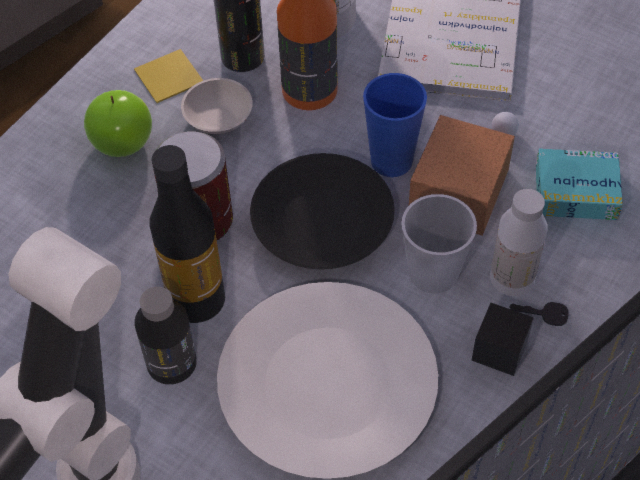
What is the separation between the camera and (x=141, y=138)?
4.215ft

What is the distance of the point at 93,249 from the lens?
1244 mm

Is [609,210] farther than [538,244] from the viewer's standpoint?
Yes

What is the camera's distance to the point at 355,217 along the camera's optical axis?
4.125ft

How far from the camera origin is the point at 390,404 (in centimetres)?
112.5

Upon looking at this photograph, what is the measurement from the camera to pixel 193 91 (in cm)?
134.6

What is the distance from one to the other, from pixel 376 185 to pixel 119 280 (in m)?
0.453

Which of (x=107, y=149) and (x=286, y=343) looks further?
(x=107, y=149)

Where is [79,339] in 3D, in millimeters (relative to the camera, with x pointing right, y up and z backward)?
(-182, -75, -874)

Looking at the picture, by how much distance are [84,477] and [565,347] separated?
1.596ft

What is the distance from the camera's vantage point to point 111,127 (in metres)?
1.264

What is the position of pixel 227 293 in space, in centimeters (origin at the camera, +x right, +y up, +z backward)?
(-9.7, -5.6, -120.9)

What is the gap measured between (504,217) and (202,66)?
17.94 inches

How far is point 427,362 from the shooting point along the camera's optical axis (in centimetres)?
113.9

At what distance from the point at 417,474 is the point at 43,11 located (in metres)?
1.407

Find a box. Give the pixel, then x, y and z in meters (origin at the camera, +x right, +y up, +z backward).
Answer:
(579,183), at (0.280, 0.061, -1.248)

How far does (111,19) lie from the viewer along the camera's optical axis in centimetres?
261.1

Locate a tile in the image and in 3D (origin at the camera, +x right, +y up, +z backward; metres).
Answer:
[168, 75], at (-0.181, 0.197, -1.384)

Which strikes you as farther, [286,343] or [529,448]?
[286,343]
